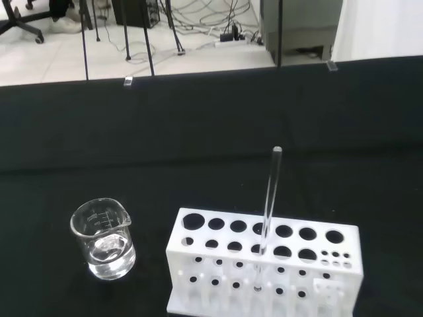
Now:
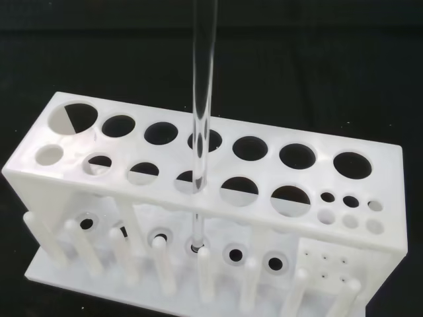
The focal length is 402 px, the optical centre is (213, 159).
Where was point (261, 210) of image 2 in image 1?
[294, 261]
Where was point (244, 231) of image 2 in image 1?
[282, 277]
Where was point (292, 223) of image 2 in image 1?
[309, 266]
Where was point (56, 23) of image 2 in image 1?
[144, 157]
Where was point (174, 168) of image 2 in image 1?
[249, 244]
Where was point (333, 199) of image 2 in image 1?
[327, 254]
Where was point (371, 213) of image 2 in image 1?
[345, 259]
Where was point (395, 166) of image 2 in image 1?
[355, 236]
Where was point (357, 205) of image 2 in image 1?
[338, 255]
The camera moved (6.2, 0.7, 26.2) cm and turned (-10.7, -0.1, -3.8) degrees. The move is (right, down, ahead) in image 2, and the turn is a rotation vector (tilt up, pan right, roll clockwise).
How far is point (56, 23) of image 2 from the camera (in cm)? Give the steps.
Match in image 1: (144, 157)
Lens distortion: small
With the camera's turn undone = (144, 157) rotated by (10.7, 0.1, 3.8) degrees = (146, 76)
Disparity in x = 146 - 56 = 90 px
Pixels from centre = 146 - 213 = -67 px
Depth = (focal length * move right - pixels from centre * move ahead) / disparity = (402 * 6.2 - (-67) * 26.2) / 90 = (2492.4 - (-1755.4)) / 90 = 4247.8 / 90 = 47.2 cm
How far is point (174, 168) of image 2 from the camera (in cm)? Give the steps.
Match in image 1: (249, 244)
Lens distortion: small
With the camera's turn undone = (249, 244) rotated by (10.7, 0.1, 3.8) degrees = (246, 170)
Disparity in x = 246 - 174 = 72 px
Pixels from centre = 246 - 213 = 33 px
Depth = (focal length * move right - pixels from centre * move ahead) / disparity = (402 * 6.2 - 33 * 26.2) / 72 = (2492.4 - 864.6) / 72 = 1627.8 / 72 = 22.6 cm
